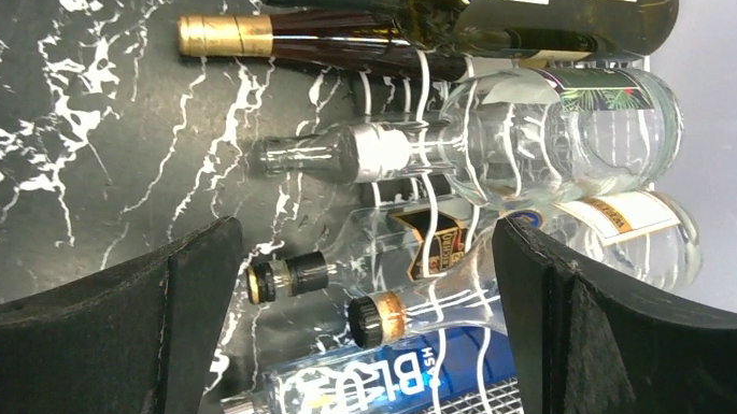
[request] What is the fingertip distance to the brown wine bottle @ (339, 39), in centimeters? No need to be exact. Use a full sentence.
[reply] Distance from the claw tips to the brown wine bottle @ (339, 39) is estimated at 24cm.
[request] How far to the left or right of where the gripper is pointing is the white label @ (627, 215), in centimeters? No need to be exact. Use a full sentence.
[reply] The TCP must translate sideways to align with the white label @ (627, 215), by 17cm to the right.
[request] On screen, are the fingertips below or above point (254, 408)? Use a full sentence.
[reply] The fingertips appear above point (254, 408) in the shot.
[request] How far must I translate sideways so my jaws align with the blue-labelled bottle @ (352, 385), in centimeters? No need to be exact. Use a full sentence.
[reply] Taken left-right from the claw, the blue-labelled bottle @ (352, 385) is located 2cm to the left.
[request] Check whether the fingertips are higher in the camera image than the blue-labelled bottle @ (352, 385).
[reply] Yes.
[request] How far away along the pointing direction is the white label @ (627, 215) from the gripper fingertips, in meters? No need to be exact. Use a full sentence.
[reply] The gripper's remaining advance to be level with the white label @ (627, 215) is 0.10m.
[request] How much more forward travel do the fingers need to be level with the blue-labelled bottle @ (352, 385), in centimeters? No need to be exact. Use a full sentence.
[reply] The gripper's remaining advance to be level with the blue-labelled bottle @ (352, 385) is 2cm.
